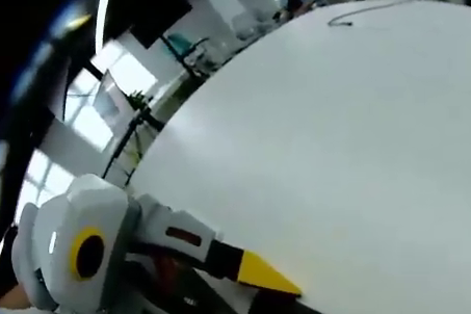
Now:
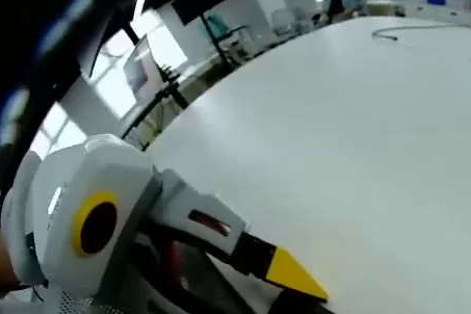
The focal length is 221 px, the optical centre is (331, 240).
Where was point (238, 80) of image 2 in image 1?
[206, 93]
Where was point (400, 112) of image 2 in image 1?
[359, 96]
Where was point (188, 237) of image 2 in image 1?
[169, 251]
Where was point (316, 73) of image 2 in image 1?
[277, 73]
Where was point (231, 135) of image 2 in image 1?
[203, 149]
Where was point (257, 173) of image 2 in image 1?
[229, 181]
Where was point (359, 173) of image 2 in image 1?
[321, 164]
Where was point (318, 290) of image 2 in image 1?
[291, 287]
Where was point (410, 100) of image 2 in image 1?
[368, 82]
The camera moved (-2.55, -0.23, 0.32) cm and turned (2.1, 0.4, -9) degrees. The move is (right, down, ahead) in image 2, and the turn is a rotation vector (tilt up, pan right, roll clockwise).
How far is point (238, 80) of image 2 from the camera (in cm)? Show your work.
Same point in image 1: (206, 93)
Lens distortion: too large to triangulate
Depth by eye: about 45.2 cm
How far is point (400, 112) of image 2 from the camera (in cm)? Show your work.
Same point in image 1: (359, 96)
Lens distortion: too large to triangulate
Depth by eye: about 22.1 cm
